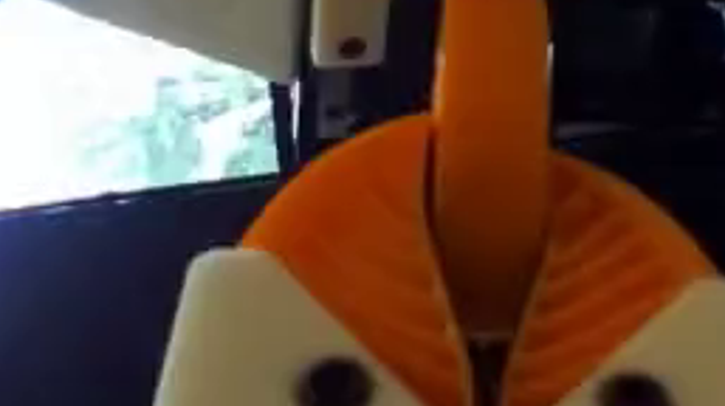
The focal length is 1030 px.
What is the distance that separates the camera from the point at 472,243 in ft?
0.563

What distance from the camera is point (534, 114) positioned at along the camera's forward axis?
6.87 inches

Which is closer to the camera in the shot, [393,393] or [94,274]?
[393,393]

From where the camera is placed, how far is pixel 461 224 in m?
0.172

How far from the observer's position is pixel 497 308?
0.171 m

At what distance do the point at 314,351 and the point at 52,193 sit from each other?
2.518 metres

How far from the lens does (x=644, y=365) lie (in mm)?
147

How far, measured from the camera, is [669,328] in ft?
0.500

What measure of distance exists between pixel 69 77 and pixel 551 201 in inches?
103.76

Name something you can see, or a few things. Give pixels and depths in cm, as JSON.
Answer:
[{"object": "little orange wedge", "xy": [495, 66], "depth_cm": 17.7}]

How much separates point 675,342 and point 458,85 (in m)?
0.057

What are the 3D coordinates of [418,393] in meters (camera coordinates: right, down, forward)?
(0.008, 0.027, 0.150)

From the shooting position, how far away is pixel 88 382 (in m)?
1.941

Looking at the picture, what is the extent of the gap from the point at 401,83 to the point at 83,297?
5.848 feet

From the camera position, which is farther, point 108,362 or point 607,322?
point 108,362

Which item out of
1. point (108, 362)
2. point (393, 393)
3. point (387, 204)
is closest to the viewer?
point (393, 393)

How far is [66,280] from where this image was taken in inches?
79.13

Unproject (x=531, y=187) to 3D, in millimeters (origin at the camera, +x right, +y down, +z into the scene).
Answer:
(28, -3, 172)
